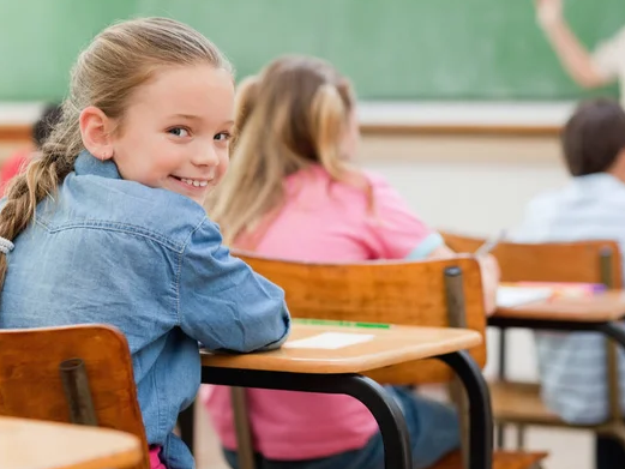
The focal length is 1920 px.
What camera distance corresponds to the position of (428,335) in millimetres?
2676

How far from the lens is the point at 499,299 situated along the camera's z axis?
3671 millimetres

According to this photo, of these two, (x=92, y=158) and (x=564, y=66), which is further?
(x=564, y=66)

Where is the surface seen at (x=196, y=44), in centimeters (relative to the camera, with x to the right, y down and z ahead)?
(-15, -24, 244)

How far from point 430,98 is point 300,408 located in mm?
4613

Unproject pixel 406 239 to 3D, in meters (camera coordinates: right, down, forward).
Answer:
(0.17, 0.01, 3.59)

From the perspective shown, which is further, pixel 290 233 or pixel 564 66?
pixel 564 66

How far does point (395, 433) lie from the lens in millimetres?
2395

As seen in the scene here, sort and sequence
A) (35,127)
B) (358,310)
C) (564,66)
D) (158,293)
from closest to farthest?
(158,293), (358,310), (35,127), (564,66)

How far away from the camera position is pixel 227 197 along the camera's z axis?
369 cm

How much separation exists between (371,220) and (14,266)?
4.39 feet

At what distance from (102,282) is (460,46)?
5792 mm

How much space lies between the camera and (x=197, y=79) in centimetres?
240

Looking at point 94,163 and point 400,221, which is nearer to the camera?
point 94,163

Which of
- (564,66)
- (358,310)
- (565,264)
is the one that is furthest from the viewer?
(564,66)

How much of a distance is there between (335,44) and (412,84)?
374mm

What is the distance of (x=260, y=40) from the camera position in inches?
323

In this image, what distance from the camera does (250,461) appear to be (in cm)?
353

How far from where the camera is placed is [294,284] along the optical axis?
314 cm

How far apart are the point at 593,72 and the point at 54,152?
5.20 meters

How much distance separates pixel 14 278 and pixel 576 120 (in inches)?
113

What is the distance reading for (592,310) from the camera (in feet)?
11.6

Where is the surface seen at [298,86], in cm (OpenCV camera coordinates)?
(-3, -29, 378)
